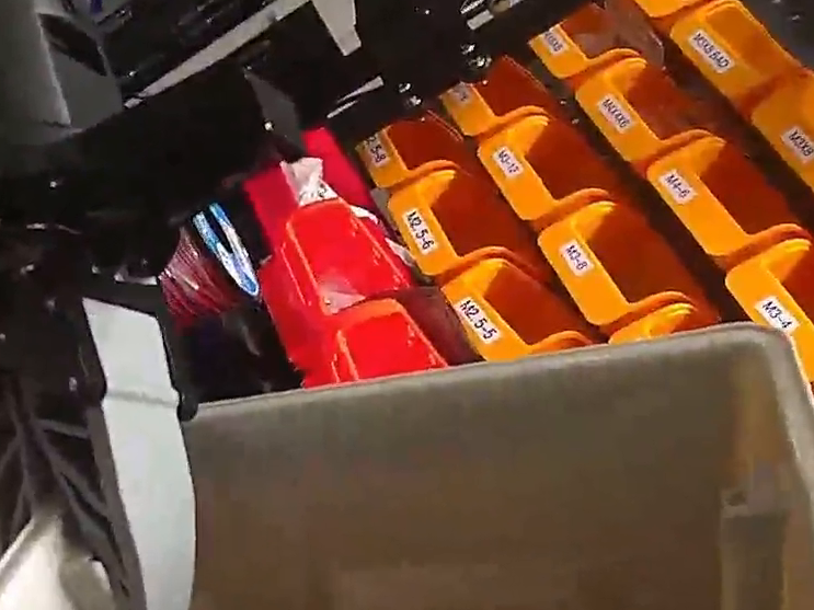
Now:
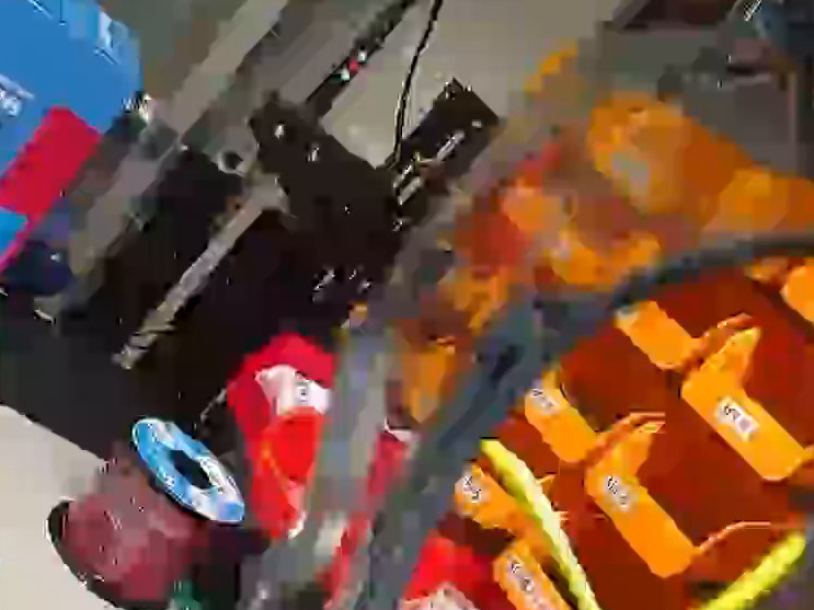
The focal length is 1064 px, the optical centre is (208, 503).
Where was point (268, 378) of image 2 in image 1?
[295, 167]
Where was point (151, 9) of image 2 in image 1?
out of view
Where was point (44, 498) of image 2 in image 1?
hidden
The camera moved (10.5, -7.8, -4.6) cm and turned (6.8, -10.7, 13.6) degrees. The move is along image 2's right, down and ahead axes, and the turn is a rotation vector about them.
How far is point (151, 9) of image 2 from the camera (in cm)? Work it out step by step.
In image 1: out of view, so can't triangulate
Depth by eye: about 158.2 cm
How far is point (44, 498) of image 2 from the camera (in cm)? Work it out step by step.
In image 1: hidden, so can't triangulate
Depth by eye: about 70.5 cm
